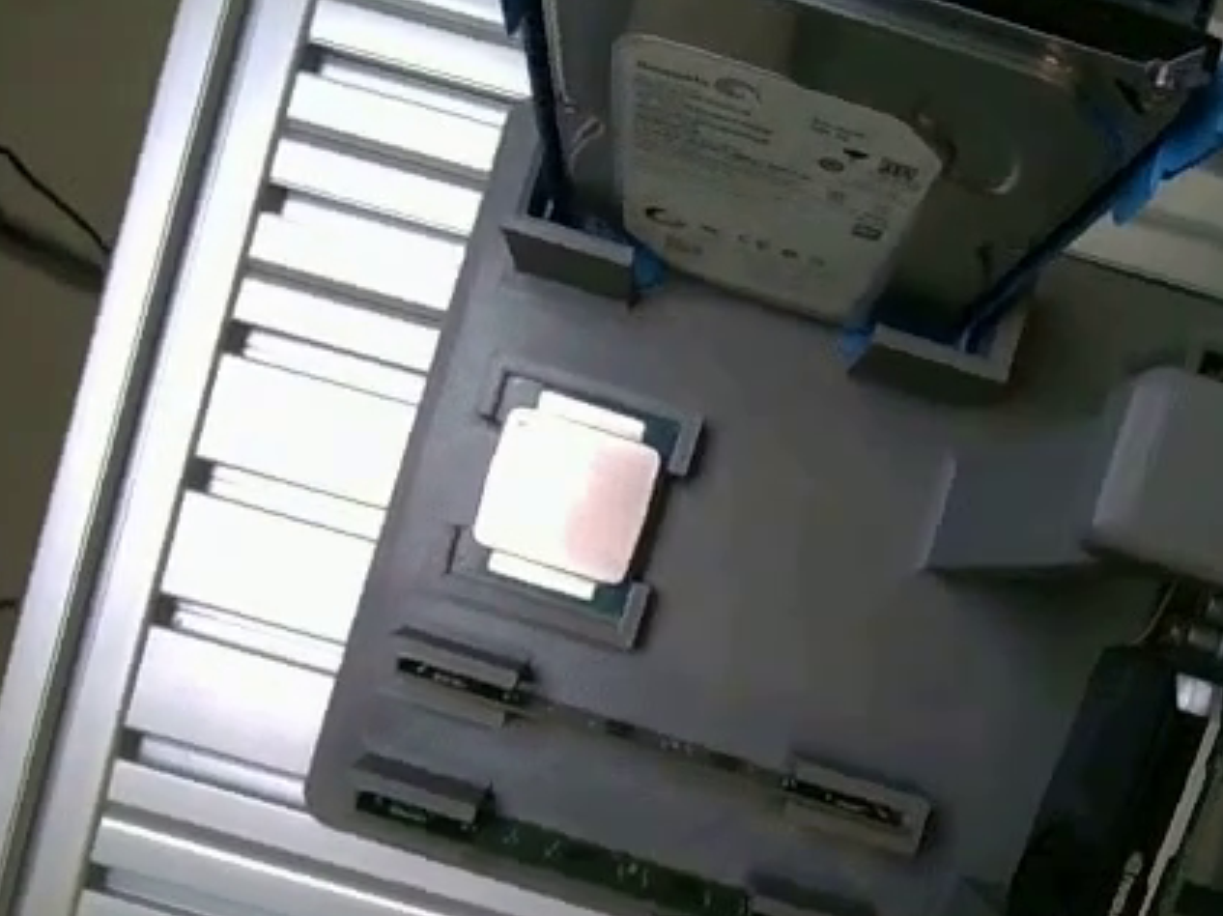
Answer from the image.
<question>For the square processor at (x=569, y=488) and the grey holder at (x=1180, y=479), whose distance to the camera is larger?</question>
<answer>The square processor</answer>
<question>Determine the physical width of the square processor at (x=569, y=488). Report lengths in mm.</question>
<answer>~43 millimetres</answer>
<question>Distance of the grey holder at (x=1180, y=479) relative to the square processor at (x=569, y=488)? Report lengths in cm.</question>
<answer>~15.9 centimetres</answer>
